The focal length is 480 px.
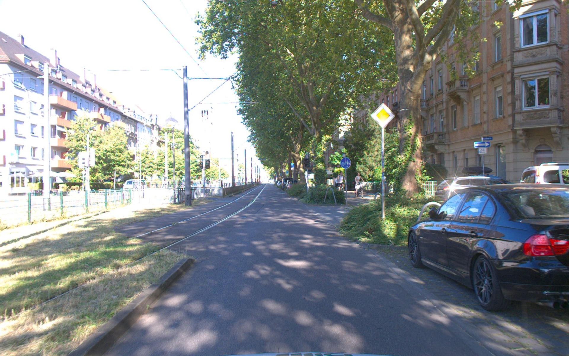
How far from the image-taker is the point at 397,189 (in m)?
13.0

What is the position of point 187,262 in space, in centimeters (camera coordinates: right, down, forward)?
(-176, 145, 831)

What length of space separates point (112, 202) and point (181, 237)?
44.9 feet

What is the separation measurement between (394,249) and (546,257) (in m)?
5.52

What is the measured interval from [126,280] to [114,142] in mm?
64095

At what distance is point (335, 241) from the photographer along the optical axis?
40.4 feet

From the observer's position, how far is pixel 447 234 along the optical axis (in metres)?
6.75

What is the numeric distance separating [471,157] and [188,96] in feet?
73.1

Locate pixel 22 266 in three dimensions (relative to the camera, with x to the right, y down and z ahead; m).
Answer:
(-5.08, 1.65, 9.10)

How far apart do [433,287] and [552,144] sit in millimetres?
26123

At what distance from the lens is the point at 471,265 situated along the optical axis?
6049 millimetres

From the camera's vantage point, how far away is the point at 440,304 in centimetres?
598

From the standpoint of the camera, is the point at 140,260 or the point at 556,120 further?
the point at 556,120

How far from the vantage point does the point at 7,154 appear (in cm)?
5694

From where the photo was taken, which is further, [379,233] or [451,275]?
[379,233]

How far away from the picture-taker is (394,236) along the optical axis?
10.8m

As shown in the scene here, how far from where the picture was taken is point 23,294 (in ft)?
21.3

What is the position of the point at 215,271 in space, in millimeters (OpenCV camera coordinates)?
(-1263, 1576, 8229)

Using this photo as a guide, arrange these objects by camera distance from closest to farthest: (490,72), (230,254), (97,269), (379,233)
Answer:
(97,269) → (230,254) → (379,233) → (490,72)

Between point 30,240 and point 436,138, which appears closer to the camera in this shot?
point 30,240

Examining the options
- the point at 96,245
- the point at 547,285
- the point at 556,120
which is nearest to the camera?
the point at 547,285

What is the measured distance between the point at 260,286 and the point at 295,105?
3401 centimetres

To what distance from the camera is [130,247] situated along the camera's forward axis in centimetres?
1116
